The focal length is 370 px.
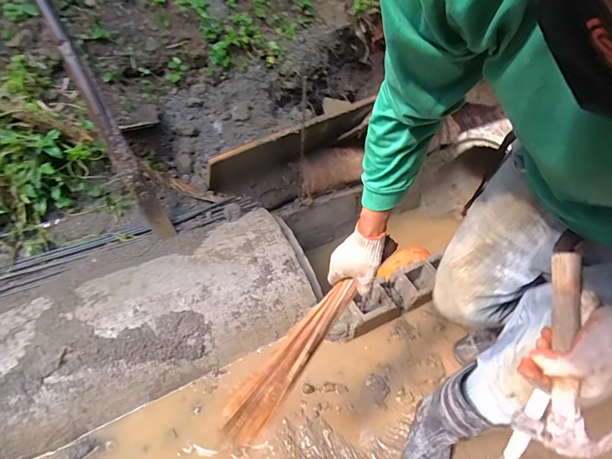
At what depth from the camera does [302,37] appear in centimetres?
162.6

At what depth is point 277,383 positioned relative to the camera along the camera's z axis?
2.187 ft

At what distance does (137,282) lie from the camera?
1.20m

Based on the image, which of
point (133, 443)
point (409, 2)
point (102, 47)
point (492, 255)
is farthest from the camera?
point (102, 47)

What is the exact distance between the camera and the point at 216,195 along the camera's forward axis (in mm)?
1519

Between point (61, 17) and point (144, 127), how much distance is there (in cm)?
52.2

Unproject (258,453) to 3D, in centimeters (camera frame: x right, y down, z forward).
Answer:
(-12.8, 60.2, 98.8)

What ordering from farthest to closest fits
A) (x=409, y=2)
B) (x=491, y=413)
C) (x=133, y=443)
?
(x=133, y=443) → (x=491, y=413) → (x=409, y=2)

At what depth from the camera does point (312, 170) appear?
1.68 meters

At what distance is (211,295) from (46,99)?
1006 millimetres

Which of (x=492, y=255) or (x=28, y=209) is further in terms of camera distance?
(x=28, y=209)

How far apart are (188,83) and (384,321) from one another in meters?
1.27

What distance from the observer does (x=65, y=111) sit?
1.39 meters

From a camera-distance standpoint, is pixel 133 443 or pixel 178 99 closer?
pixel 133 443

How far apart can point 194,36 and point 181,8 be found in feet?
0.36

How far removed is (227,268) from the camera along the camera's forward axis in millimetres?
1224

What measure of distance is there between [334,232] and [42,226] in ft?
4.26

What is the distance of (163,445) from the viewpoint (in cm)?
101.6

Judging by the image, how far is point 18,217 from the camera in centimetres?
130.9

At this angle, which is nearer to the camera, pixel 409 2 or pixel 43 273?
pixel 409 2

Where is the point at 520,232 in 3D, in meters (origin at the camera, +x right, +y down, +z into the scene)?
(0.338, 0.004, 0.580)

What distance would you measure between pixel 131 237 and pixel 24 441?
0.65 meters

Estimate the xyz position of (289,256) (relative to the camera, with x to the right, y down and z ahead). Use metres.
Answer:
(-0.057, 0.093, 1.254)
